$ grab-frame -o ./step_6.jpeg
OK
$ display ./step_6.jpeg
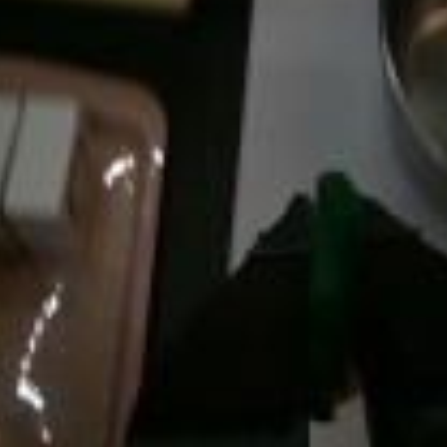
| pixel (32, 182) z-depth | 0.257 metres |
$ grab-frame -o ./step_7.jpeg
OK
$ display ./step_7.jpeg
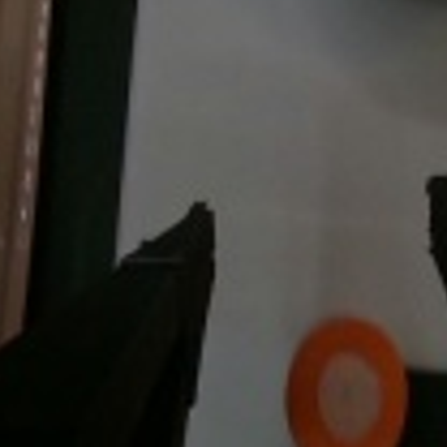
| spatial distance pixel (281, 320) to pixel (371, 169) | 0.055 metres |
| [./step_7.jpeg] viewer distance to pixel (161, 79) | 0.266 metres |
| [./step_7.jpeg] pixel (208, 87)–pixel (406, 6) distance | 0.081 metres |
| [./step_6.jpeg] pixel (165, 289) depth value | 0.283 metres |
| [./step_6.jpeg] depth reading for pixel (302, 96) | 0.300 metres |
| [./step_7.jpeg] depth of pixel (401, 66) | 0.254 metres |
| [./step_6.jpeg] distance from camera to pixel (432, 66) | 0.299 metres |
